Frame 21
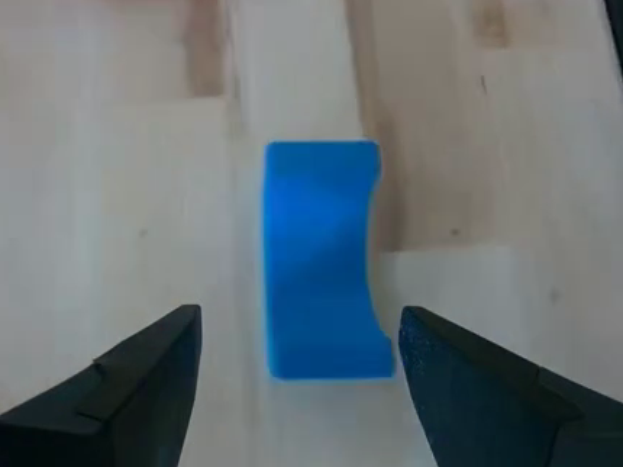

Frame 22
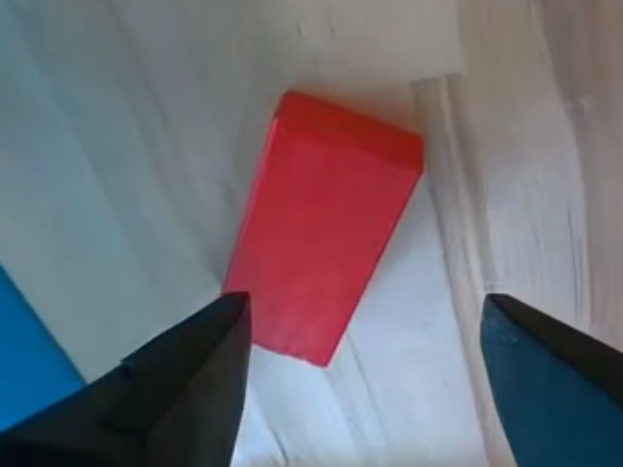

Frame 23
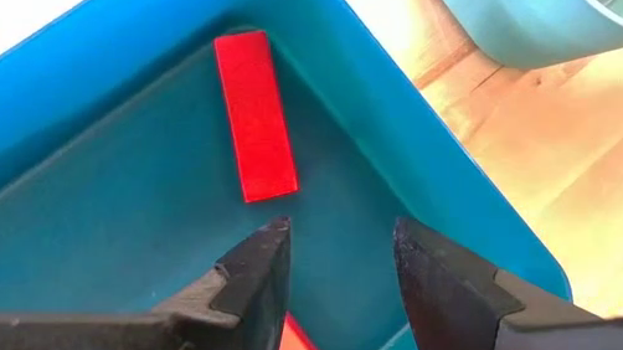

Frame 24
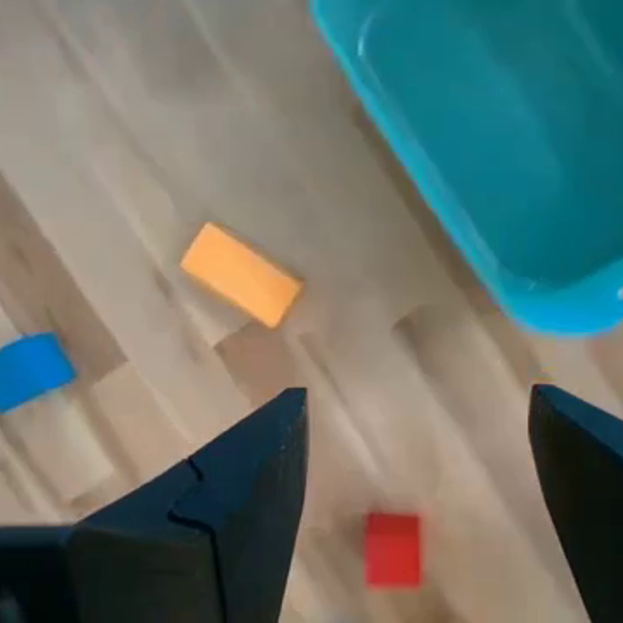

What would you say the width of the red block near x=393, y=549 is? 3.2 cm
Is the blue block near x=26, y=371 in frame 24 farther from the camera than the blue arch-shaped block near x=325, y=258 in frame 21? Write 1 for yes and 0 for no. 1
